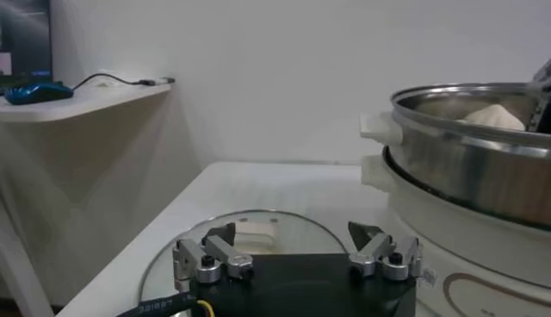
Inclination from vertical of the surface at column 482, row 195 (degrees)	0
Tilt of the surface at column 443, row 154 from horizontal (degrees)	86
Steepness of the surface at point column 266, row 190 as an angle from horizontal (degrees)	0
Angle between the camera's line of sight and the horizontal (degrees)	23
